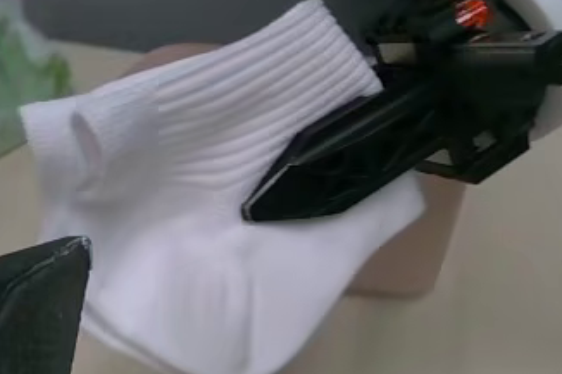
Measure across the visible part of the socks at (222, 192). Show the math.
Actual span: about 8.7 cm
Opposite edges: (173, 62), (286, 360)
Span in the image = sqrt((286 - 173)^2 + (360 - 62)^2) = 319 px
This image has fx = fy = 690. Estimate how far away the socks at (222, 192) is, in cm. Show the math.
Distance = focal length * actual span / span in the image = 690 * 8.7 / 319 = 18.8 cm
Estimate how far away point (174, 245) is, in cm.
19.3
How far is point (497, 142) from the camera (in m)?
0.223
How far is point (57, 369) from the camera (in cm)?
8.4
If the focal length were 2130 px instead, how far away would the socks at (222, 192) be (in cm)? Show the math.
Distance = focal length * actual span / span in the image = 2130 * 8.7 / 319 = 58.1 cm
